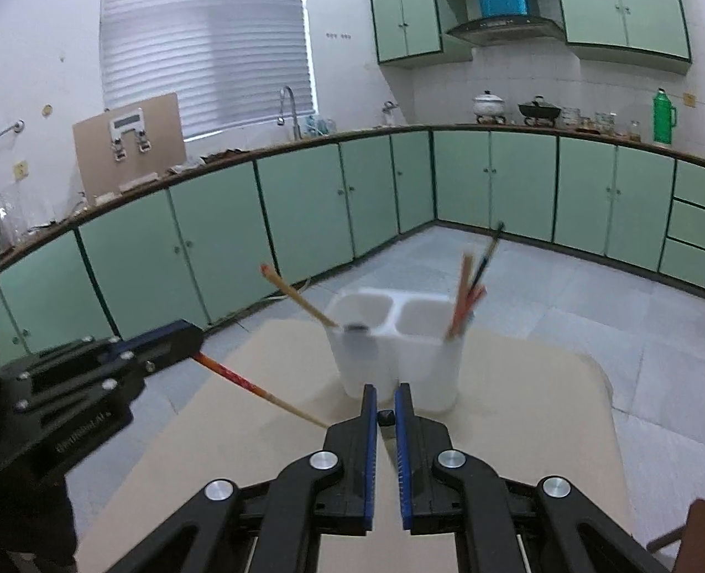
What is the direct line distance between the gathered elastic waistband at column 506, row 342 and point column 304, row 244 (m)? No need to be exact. not in the image
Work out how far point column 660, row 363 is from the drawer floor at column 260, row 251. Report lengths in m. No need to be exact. not found
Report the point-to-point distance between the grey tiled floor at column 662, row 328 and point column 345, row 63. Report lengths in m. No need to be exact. 2.6
